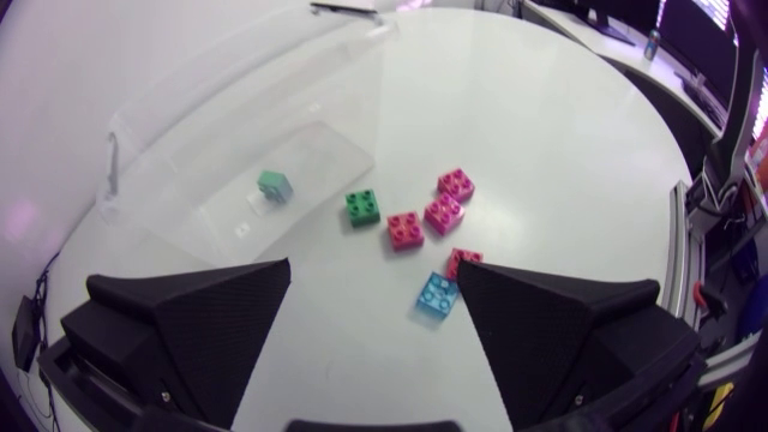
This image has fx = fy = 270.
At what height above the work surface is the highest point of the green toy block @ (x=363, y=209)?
Its top is 2.2 cm up.

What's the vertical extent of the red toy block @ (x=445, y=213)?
It stands 2.3 cm high.

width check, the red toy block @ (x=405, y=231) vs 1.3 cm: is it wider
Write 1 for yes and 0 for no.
1

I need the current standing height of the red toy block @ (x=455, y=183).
I'd say 2.2 cm.

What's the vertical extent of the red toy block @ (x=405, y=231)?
I'd say 2.2 cm.

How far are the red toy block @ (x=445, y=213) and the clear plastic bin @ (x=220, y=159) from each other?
approx 21.3 cm

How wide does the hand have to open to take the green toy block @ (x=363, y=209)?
Roughly 3.3 cm.

